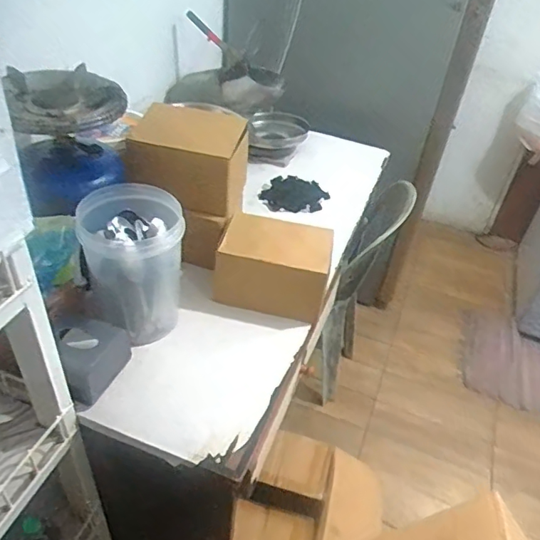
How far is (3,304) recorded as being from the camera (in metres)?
0.553

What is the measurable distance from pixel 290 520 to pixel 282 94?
3.502ft

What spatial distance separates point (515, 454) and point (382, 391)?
0.500 metres

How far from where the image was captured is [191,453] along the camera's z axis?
761 mm

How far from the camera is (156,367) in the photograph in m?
0.879

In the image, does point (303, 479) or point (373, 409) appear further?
point (373, 409)

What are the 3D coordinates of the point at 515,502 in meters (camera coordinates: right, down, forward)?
(0.714, 0.677, 1.500)

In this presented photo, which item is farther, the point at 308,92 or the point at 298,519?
the point at 308,92

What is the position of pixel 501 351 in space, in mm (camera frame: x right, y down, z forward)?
(940, 332, 2096)

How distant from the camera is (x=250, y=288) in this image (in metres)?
1.036

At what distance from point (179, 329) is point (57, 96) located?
44.5 centimetres

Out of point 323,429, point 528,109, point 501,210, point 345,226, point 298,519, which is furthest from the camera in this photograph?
point 501,210

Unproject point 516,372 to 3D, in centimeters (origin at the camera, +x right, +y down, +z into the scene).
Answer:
(97.6, 40.8, 204.4)

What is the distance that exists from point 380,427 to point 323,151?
0.968 m

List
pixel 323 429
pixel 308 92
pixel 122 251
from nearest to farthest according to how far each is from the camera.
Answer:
pixel 122 251 → pixel 308 92 → pixel 323 429

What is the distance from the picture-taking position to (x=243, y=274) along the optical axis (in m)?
1.045

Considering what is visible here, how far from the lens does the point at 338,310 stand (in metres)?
1.550

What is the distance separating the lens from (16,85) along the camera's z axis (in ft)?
2.625

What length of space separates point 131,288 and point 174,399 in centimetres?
19.6

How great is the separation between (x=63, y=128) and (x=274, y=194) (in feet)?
1.982

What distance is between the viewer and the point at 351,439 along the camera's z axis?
1716mm

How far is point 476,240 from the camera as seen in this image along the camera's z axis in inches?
106.40
